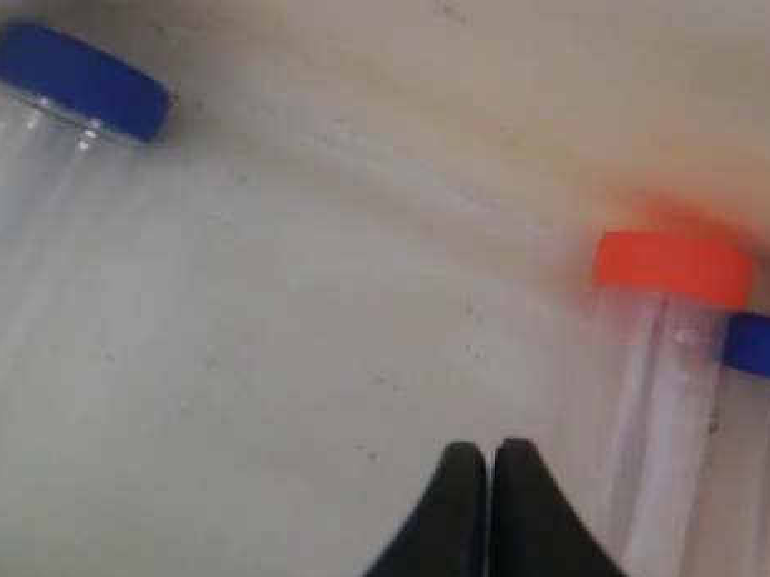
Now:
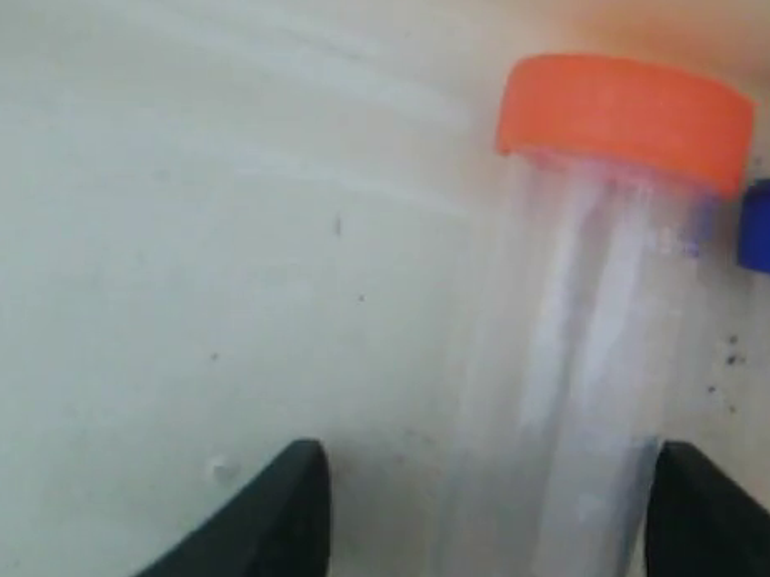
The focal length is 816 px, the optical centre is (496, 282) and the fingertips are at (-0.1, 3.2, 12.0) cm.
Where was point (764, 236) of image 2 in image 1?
[741, 348]
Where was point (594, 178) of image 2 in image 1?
[655, 303]
